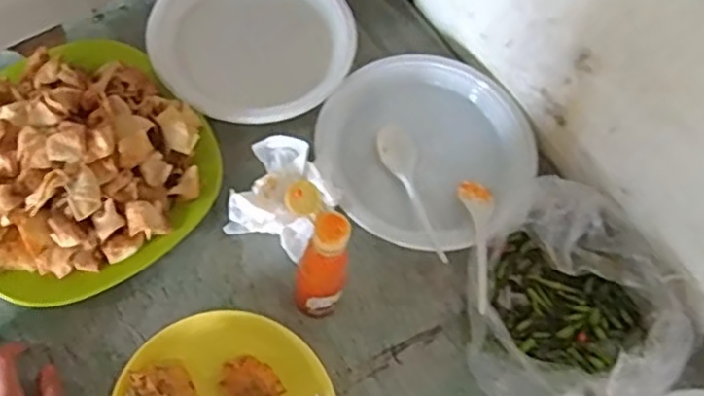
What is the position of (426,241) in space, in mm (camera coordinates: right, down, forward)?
(66, 40, 648)

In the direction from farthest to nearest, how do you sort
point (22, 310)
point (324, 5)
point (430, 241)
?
1. point (324, 5)
2. point (430, 241)
3. point (22, 310)

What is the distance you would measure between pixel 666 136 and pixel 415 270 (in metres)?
0.230

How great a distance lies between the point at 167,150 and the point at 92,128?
76mm

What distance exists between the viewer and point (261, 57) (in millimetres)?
707

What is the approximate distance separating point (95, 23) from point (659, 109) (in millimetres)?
532

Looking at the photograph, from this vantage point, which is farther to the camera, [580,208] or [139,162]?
[580,208]

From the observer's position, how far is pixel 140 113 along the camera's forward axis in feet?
2.018

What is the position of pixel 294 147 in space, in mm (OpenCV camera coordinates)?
(-53, -45, 624)

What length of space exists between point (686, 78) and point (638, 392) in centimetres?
24.8

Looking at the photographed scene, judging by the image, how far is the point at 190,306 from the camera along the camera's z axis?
611 millimetres

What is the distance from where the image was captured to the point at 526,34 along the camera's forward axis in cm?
65.7

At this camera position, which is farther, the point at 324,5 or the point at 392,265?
the point at 324,5

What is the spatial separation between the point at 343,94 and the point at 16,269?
34.6 centimetres

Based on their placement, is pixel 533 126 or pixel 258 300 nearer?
pixel 258 300

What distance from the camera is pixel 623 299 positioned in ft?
2.179

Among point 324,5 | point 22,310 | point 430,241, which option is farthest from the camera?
point 324,5

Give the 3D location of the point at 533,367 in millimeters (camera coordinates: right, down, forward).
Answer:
(149, 141, 606)

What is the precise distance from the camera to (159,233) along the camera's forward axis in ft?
1.960

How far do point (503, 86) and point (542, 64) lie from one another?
0.050m

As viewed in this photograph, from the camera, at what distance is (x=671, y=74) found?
0.530 metres

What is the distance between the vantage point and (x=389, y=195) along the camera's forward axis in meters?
0.679

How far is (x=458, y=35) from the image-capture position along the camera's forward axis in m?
0.737
